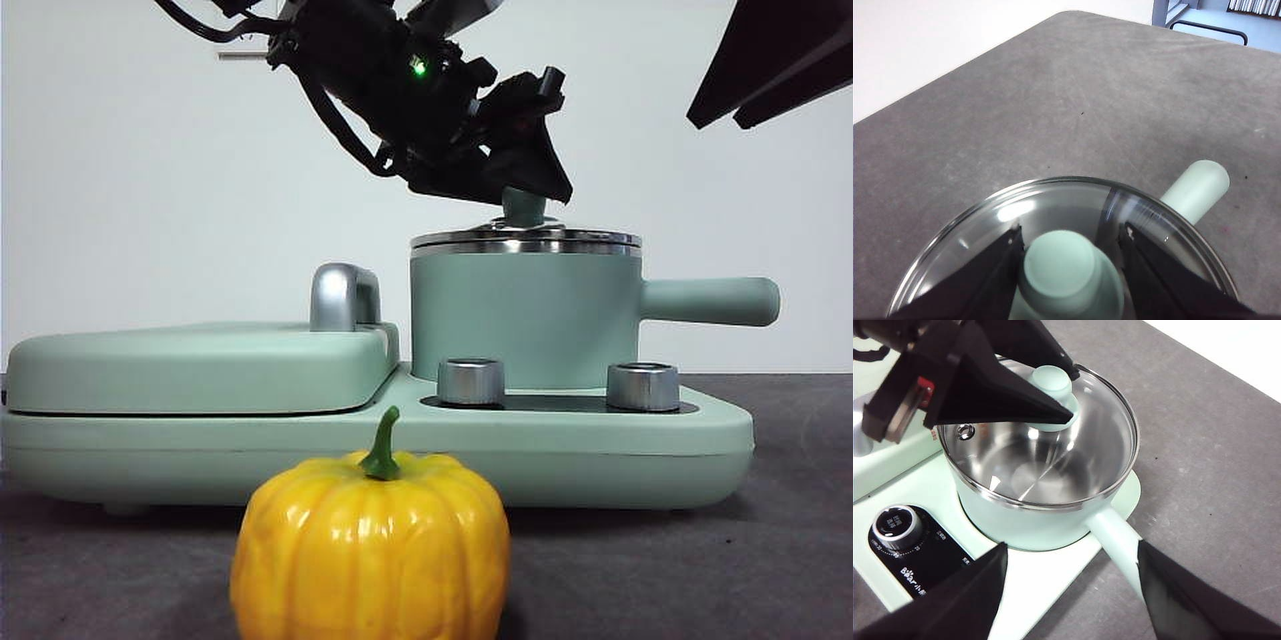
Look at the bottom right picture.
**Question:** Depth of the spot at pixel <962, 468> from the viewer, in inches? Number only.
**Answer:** 9

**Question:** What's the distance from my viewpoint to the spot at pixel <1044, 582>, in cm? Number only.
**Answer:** 26

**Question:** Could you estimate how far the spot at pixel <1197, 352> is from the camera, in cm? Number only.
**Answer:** 60

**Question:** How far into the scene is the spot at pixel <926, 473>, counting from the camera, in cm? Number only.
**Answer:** 30

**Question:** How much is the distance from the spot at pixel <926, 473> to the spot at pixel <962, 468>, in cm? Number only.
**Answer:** 9

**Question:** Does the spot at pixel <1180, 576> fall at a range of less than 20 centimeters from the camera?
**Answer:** yep

